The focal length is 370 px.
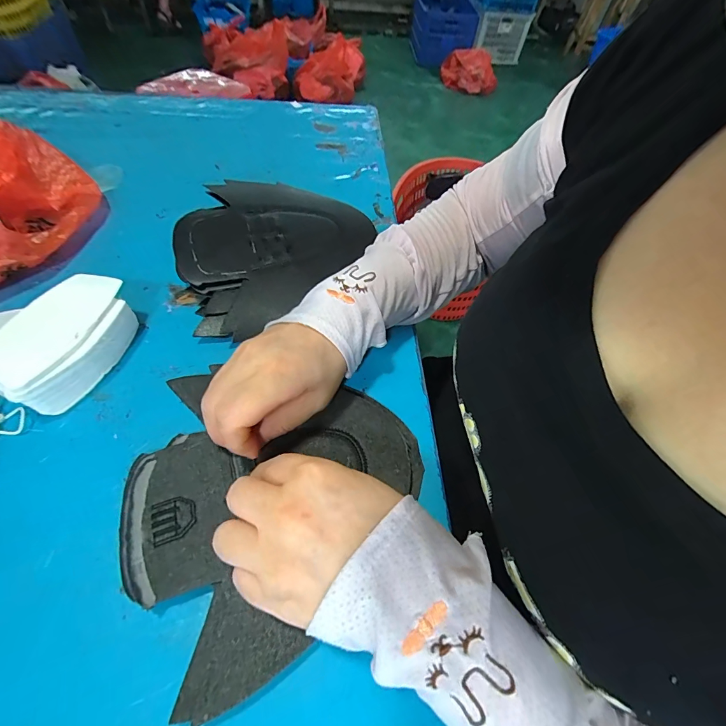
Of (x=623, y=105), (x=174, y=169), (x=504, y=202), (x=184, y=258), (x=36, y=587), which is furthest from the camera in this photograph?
(x=174, y=169)

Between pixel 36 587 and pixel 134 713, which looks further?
pixel 36 587

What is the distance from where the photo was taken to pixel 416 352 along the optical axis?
1.110ft

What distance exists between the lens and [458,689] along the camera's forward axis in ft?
0.48

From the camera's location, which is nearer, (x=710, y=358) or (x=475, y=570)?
(x=710, y=358)

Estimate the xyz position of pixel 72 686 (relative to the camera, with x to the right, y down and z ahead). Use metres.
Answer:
(-0.155, 0.172, 0.196)

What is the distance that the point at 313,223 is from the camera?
1.230 ft

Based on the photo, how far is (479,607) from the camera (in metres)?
0.16

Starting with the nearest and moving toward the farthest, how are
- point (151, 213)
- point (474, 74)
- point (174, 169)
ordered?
point (151, 213) < point (174, 169) < point (474, 74)

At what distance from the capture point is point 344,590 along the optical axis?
6.44 inches

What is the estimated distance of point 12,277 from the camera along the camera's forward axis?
35.2 centimetres

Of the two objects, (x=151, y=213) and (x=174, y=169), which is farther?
(x=174, y=169)

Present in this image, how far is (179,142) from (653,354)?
596 millimetres

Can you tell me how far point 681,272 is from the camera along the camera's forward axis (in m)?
0.15

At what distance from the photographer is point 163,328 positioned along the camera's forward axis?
0.33 m

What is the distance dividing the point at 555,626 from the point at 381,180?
485 millimetres

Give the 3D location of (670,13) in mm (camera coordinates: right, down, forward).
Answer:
(145, -165, 173)

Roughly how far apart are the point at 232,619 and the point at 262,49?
255.2cm

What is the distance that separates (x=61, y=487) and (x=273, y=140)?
50.3 centimetres

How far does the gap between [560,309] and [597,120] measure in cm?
11.0

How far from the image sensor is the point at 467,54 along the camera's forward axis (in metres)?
2.20

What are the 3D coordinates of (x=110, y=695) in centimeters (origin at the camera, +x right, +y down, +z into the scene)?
(-13.4, 17.6, 19.6)

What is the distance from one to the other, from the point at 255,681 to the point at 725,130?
0.33 metres
